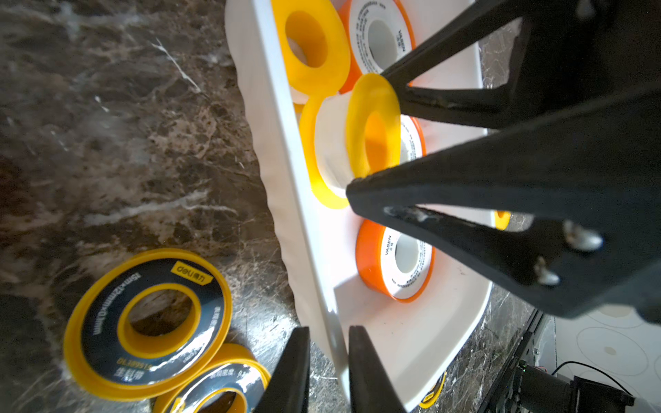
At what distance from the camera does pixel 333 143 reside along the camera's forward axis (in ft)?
0.34

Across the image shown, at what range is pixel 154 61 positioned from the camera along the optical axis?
0.357 ft

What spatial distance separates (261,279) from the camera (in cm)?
14.0

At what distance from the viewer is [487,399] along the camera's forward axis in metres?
0.35

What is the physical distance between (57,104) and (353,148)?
11.8cm

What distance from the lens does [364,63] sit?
152 millimetres

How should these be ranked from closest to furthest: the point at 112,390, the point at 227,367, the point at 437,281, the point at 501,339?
1. the point at 112,390
2. the point at 227,367
3. the point at 437,281
4. the point at 501,339

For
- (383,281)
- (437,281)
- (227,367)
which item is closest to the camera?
(227,367)

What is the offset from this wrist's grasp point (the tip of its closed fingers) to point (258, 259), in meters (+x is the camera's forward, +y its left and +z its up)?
(0.044, 0.042, 0.020)

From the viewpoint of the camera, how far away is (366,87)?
9.9cm

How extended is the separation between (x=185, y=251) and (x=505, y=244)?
5.07 inches

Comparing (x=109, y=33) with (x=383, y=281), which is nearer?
(x=109, y=33)

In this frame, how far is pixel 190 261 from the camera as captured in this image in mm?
104

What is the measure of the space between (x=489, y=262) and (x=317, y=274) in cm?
5.9

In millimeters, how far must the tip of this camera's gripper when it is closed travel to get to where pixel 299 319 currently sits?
60

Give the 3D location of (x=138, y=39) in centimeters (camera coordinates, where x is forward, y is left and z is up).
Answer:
(10.5, 8.6, 7.1)

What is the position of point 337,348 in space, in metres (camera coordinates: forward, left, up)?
(0.092, -0.004, -0.053)

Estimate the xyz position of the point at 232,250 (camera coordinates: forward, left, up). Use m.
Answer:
(0.130, 0.054, -0.023)

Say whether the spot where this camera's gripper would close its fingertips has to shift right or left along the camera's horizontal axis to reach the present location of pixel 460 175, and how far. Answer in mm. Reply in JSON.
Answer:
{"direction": "right", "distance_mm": 33}

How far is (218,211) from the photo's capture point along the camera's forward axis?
0.412 feet

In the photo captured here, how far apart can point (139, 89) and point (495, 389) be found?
545 millimetres

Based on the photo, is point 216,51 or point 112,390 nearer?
point 112,390

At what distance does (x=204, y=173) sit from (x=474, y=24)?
0.14 metres

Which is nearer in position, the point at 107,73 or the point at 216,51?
the point at 107,73

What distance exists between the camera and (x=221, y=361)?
0.368 ft

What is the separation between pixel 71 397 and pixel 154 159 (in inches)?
3.86

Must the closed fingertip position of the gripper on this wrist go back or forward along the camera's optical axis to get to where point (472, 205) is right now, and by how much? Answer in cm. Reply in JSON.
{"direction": "back", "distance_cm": 3.6}
